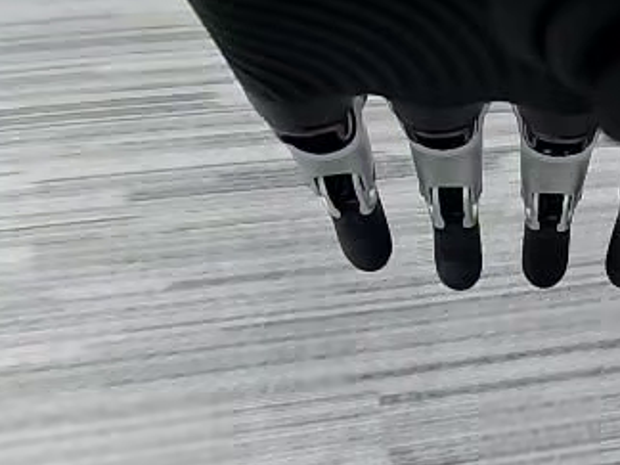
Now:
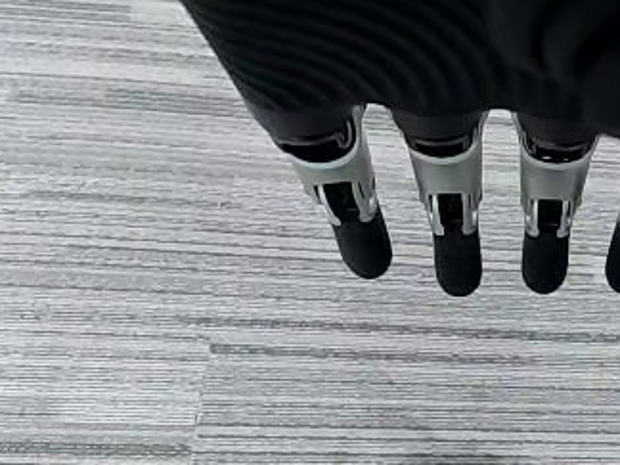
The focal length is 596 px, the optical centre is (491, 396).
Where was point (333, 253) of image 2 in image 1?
[465, 292]
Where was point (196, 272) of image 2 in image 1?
[346, 332]
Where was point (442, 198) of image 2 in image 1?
on the gripper
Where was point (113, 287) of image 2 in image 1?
[274, 359]
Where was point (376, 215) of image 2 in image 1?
on the gripper
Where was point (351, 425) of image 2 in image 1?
[525, 450]
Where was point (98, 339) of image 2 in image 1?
[272, 410]
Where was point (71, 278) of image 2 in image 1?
[232, 357]
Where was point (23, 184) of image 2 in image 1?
[163, 276]
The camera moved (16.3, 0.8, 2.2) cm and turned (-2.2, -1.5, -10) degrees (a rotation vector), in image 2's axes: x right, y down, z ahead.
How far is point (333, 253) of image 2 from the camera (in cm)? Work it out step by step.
Same point in image 1: (465, 292)
Lens distortion: small
With the camera's turn undone = (465, 292) rotated by (2.2, 1.5, 10) degrees = (501, 267)
Shift in x = 501 − 333 = 168 px
Pixels from centre = 501 − 491 = 10 px
Depth = (focal length × move right − pixels from centre × move ahead) / shift = (596 × 16.3 − 10 × 2.2) / 168 = (9714.8 − 22) / 168 = 9692.8 / 168 = 57.7 cm
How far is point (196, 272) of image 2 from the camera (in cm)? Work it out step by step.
Same point in image 1: (346, 332)
Lens distortion: small
With the camera's turn undone = (346, 332) rotated by (2.2, 1.5, 10) degrees = (377, 286)
Shift in x = 377 − 196 = 181 px
Pixels from centre = 377 − 491 = -114 px
Depth = (focal length × move right − pixels from centre × move ahead) / shift = (596 × 16.3 − (-114) × 2.2) / 181 = (9714.8 − (-250.8)) / 181 = 9965.6 / 181 = 55.1 cm
